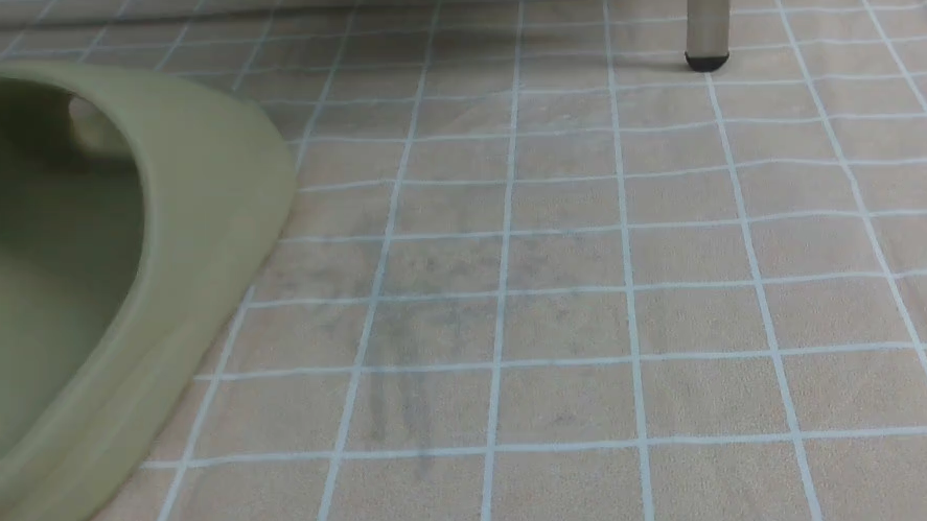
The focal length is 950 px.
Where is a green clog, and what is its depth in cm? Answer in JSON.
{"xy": [50, 310], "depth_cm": 33.6}
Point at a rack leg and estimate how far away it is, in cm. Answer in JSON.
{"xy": [707, 32], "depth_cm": 47.5}
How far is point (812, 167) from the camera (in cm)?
40.9
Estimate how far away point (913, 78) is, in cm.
45.4
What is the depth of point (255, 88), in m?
0.494
